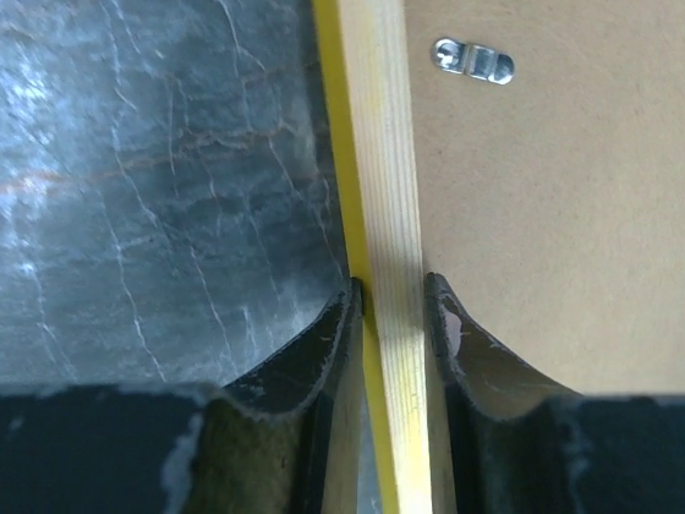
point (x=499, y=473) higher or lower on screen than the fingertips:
Lower.
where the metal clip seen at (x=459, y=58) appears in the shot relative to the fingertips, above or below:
Above.
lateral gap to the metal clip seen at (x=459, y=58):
Right: 0.7 inches.
